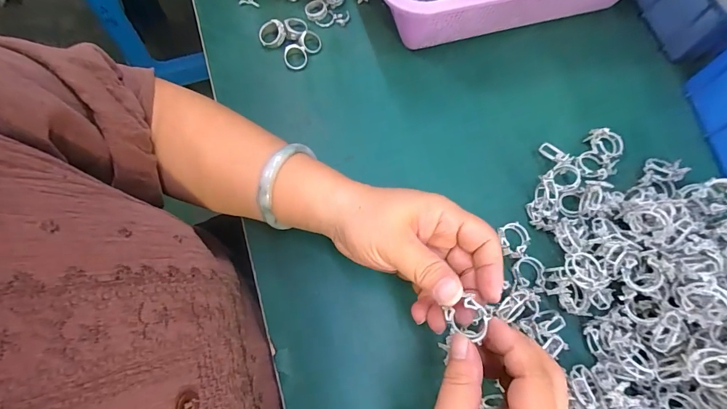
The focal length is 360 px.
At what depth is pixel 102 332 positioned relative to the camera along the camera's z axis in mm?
163

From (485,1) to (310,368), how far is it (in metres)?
0.33

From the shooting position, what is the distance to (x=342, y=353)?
11.09 inches

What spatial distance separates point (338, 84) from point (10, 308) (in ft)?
1.00

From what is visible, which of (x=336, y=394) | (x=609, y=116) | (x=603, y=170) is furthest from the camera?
(x=609, y=116)

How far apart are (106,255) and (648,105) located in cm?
47.9

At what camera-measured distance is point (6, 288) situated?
5.72 inches

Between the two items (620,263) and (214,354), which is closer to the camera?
(214,354)

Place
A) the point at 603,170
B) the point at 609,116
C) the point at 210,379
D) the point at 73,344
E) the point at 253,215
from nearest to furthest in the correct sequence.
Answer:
the point at 73,344 → the point at 210,379 → the point at 253,215 → the point at 603,170 → the point at 609,116

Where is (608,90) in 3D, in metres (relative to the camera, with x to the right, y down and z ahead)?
(0.255, -0.118, 0.383)

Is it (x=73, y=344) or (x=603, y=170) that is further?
(x=603, y=170)

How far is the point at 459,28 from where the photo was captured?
356 millimetres

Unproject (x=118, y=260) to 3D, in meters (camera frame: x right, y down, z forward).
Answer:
(-0.124, 0.028, 0.182)

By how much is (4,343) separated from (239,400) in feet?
0.38

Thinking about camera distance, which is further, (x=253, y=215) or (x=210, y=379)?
(x=253, y=215)

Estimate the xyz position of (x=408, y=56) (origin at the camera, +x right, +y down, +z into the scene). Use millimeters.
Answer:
(47, -154, 384)

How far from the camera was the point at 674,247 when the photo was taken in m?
0.27

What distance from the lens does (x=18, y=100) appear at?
181 mm

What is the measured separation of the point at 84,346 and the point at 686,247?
37.9 centimetres

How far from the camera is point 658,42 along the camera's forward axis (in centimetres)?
39.4

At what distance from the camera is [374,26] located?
39.9 centimetres

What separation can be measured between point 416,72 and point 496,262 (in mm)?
229

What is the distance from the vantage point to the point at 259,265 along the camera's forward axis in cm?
31.1
